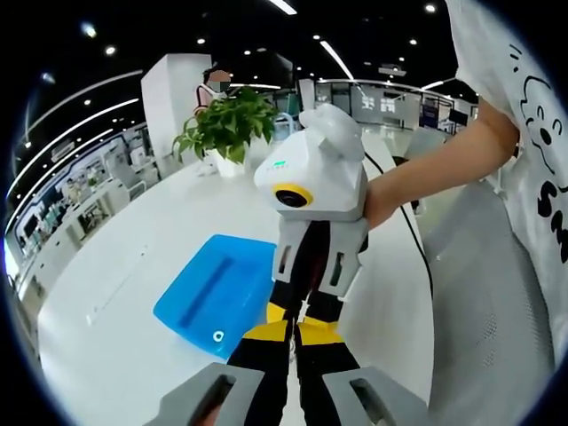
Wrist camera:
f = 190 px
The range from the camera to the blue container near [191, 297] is 24.0 centimeters.
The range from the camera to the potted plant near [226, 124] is 48.1 centimeters.
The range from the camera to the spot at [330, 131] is 10.9 centimeters.
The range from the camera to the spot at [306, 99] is 492.1 centimeters.
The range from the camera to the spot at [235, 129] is 46.9 centimeters.
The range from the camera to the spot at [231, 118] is 48.6 centimeters.
